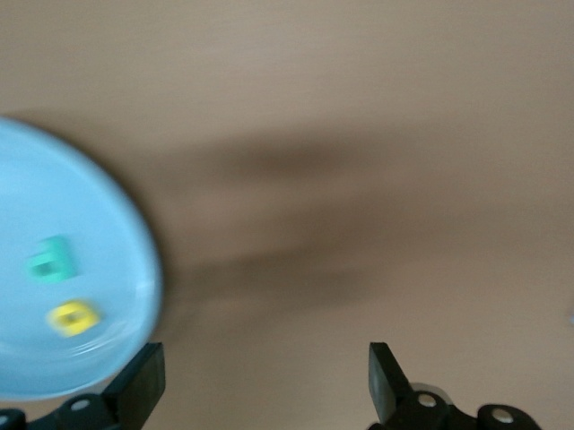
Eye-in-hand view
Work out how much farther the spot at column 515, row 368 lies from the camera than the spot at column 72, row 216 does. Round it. Depth difference is 6 cm.
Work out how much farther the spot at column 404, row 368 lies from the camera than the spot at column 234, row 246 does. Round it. Depth difference is 4 cm.
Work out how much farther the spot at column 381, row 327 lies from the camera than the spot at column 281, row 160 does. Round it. Depth difference is 4 cm.
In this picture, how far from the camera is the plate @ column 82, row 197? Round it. About 22 cm from the camera.
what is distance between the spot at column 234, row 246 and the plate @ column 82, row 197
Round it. Roughly 10 cm in a straight line.
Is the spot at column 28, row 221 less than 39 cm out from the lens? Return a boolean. true
